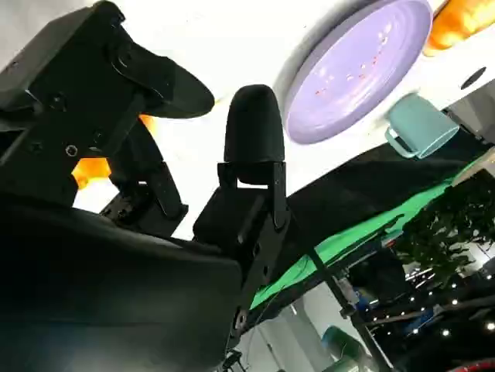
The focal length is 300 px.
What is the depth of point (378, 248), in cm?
146.2
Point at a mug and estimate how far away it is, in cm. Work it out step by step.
Location: (418, 128)
Edges: (394, 104), (438, 149)
Apparent span = √((438 − 394)² + (149 − 104)²) = 63 px
True span ≈ 11.6 cm
Depth = focal length × true span ÷ apparent span = 300 × 11.6 ÷ 63 = 55.2 cm
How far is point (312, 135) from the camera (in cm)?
40.7
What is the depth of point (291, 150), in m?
0.46
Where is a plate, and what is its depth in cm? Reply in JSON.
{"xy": [356, 70], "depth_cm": 36.4}
